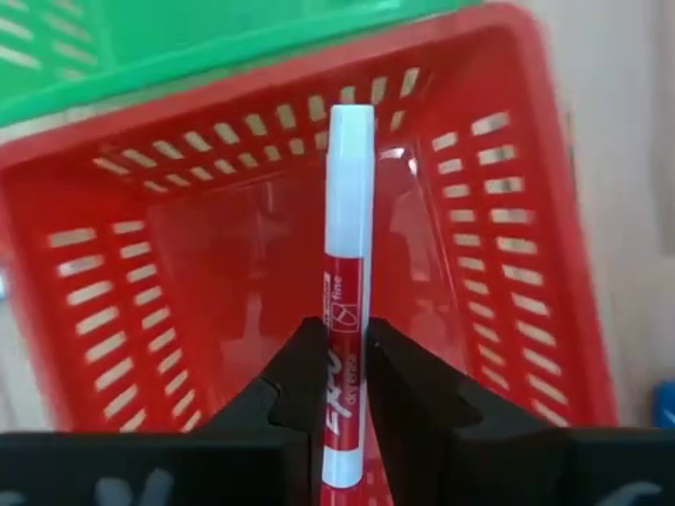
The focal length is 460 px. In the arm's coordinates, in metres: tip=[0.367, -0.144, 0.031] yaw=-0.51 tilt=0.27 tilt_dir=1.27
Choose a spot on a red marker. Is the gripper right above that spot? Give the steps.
Red marker: pixel (343, 304)
Where the gripper would land: (341, 302)
Error right in the image ≈ 0.000 m
Error up in the image ≈ 0.009 m
Image right, in the arm's axes = (cos(yaw), sin(yaw)) = (cos(-0.51), sin(-0.51)) = (0.873, -0.488)
Image up, in the arm's axes = (-sin(yaw), cos(yaw)) = (0.488, 0.873)
Move = error right × image right + error up × image up = 0.000 × (0.873, -0.488) + 0.009 × (0.488, 0.873) = (0.004, 0.008) m
New position = tip + move = (0.367, -0.144) + (0.004, 0.008) = (0.371, -0.136) m
Length of the move = √(0.004² + 0.008²) = 0.009 m
Lined up (within 0.02 m)? 0.009 < 0.02, so yes
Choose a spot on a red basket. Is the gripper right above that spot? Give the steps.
Red basket: pixel (511, 211)
Where the gripper would land: (341, 302)
Error right in the image ≈ 0.038 m
Error up in the image ≈ 0.029 m
Image right, in the arm's axes = (cos(yaw), sin(yaw)) = (cos(-0.51), sin(-0.51)) = (0.873, -0.488)
Image up, in the arm's axes = (-sin(yaw), cos(yaw)) = (0.488, 0.873)
Move = error right × image right + error up × image up = 0.038 × (0.873, -0.488) + 0.029 × (0.488, 0.873) = (0.047, 0.007) m
New position = tip + move = (0.367, -0.144) + (0.047, 0.007) = (0.414, -0.137) m
Length of the move = √(0.047² + 0.007²) = 0.048 m
Lined up (within 0.02 m)? 0.048 ≥ 0.02, so no
